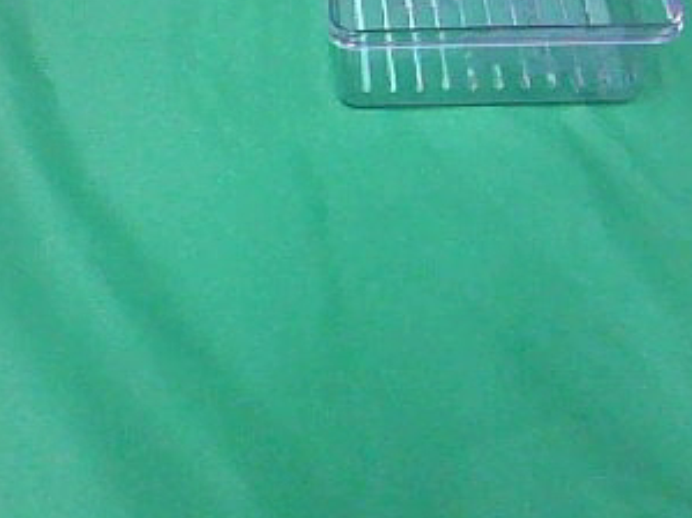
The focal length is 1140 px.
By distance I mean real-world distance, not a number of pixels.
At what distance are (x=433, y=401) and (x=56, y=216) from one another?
0.505 ft

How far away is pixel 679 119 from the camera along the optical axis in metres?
0.465

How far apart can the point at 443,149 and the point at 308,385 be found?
114 millimetres

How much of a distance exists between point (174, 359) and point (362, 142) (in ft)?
0.381

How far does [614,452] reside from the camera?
38.9 centimetres

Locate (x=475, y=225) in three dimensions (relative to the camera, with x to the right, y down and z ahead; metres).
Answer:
(0.048, -0.013, 0.433)

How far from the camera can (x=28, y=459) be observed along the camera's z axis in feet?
1.238

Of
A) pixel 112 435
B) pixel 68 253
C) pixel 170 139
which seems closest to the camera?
pixel 112 435

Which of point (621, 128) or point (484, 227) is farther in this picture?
point (621, 128)

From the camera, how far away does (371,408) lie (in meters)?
0.392

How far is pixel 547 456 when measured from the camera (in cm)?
38.7

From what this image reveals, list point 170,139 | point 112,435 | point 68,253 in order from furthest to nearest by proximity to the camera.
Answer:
point 170,139 > point 68,253 > point 112,435

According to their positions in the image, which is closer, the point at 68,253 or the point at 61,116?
the point at 68,253

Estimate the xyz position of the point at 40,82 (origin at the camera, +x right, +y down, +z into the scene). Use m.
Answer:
(-0.126, -0.072, 0.459)

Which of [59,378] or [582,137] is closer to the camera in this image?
[59,378]

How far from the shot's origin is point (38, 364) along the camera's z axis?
394mm

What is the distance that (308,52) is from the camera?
475 millimetres

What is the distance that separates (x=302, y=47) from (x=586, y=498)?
0.211 metres

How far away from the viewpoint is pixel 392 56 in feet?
1.455

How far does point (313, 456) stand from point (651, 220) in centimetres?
15.8

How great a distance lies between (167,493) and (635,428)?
0.504ft

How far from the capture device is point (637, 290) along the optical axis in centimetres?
42.2

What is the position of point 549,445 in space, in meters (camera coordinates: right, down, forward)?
(0.066, 0.059, 0.390)
